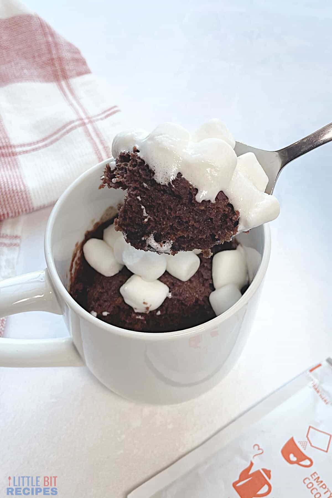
grip width for the melted marshmallow seen at (204, 167) - 64 millimetres.
width across the mug rim - 76 millimetres.
the mug rim seen at (137, 333) ↔ the melted marshmallow seen at (204, 167) distance - 65 millimetres.
